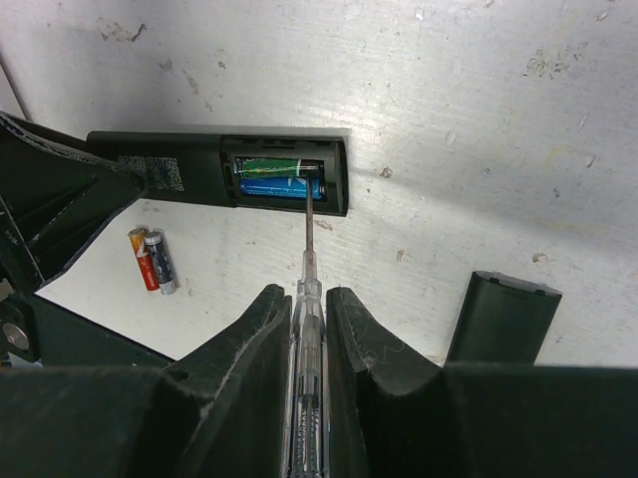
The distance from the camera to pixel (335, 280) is 24.1cm.
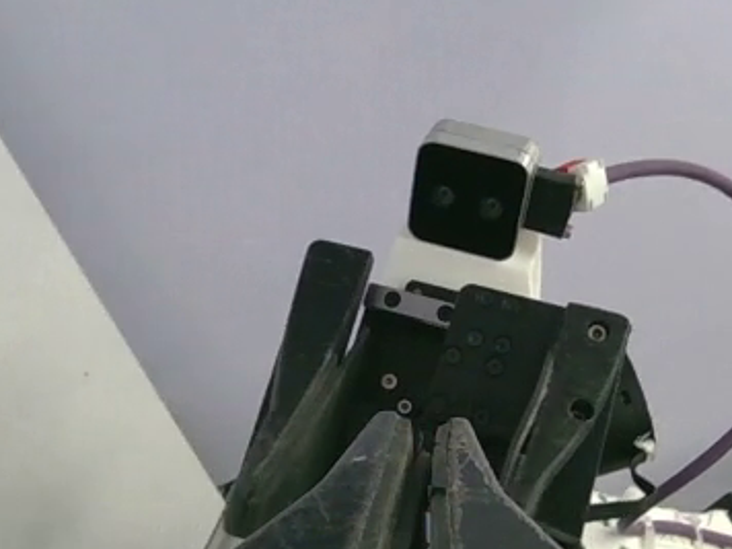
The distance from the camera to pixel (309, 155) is 76.5cm.
